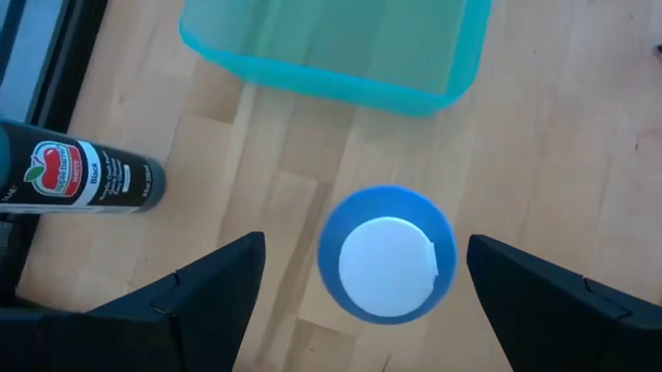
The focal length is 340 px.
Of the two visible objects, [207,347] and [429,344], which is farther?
[429,344]

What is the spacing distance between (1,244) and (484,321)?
1.229 feet

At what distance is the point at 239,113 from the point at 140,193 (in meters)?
0.097

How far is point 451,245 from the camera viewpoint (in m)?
0.115

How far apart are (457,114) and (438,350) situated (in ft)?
0.574

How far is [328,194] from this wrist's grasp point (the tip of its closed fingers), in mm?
151

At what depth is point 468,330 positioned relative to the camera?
0.239 meters

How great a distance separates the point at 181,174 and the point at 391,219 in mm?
232

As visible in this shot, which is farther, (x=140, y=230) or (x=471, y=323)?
(x=140, y=230)

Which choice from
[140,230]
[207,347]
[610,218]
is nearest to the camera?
[207,347]

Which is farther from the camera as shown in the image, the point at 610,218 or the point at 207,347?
the point at 610,218

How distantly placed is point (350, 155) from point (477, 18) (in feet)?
0.430

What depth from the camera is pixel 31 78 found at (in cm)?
27.9

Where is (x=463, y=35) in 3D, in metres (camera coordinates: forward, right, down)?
(0.255, 0.099, -0.118)

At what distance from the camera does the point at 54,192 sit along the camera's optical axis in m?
0.181

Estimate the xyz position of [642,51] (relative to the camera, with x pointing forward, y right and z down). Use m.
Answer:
(0.240, 0.223, -0.100)

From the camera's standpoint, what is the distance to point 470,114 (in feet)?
0.824

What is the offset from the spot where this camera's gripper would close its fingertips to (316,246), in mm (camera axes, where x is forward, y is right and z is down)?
(148, -24, 25)

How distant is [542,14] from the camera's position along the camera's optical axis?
0.250 meters

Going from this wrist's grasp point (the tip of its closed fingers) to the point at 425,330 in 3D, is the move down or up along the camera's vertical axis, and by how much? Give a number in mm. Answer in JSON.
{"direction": "down", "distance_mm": 83}

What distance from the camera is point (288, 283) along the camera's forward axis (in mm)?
258

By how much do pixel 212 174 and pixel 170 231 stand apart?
5.9 cm

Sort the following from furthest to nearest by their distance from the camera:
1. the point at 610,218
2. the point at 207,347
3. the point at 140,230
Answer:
the point at 140,230, the point at 610,218, the point at 207,347

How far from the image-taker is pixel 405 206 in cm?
11.1

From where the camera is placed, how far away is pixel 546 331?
7.2 centimetres

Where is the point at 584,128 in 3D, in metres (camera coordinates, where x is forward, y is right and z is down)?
(0.241, 0.182, -0.044)

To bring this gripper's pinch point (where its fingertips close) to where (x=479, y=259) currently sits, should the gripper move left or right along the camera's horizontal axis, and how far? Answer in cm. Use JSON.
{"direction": "right", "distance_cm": 3.2}
